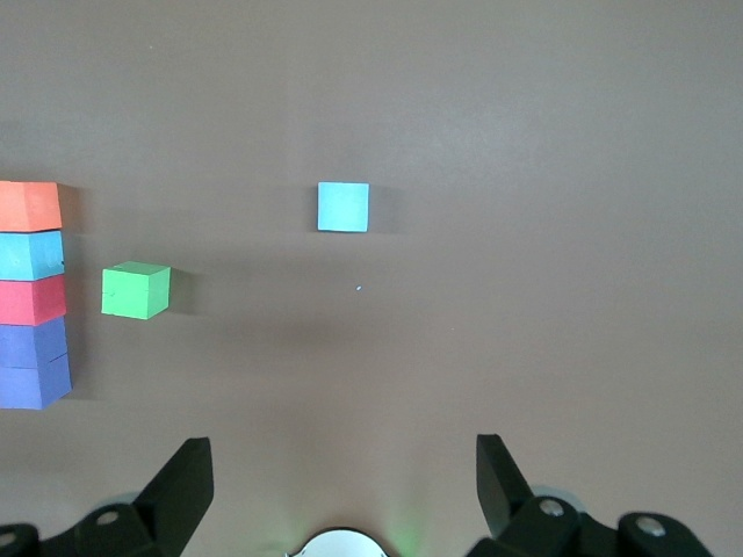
Operator: Find the true width of the blue block at (341, 202). (in centimeters)
Robot: 6.1 cm
Operator: How far off is the orange block at (29, 203) from the blue block at (341, 202)? (in centimeters)
Robot: 39.5 cm
Operator: distance from camera to the blue block at (341, 202)? (in centimeters)
Robot: 55.0 cm
